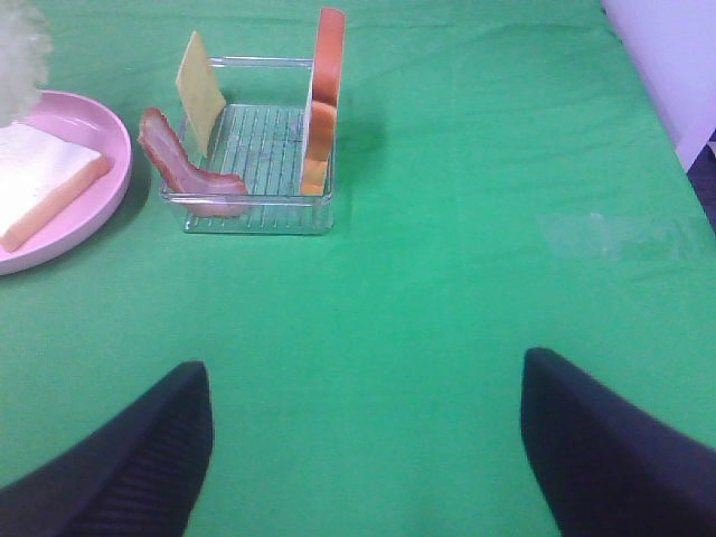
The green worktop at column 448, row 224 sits 48 centimeters from the camera.
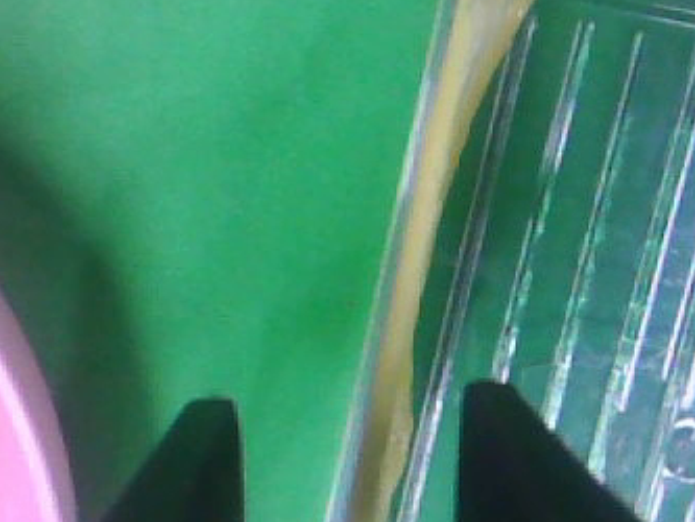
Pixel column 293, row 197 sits 21 centimeters from the camera.
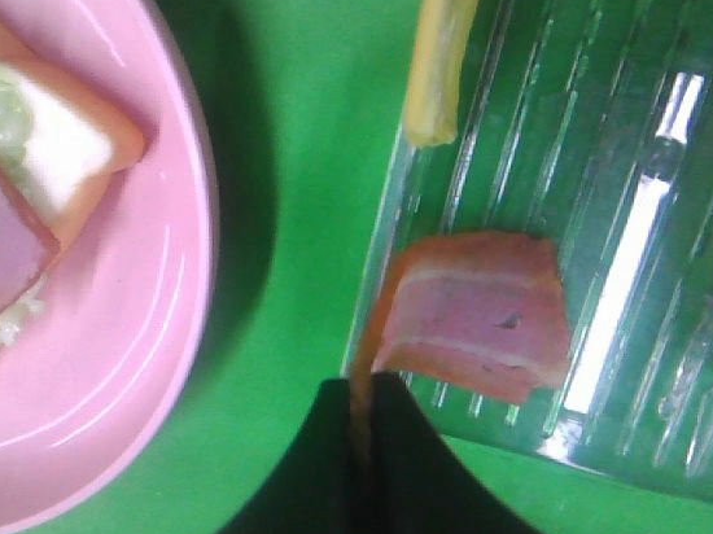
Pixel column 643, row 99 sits 17 centimeters from the camera.
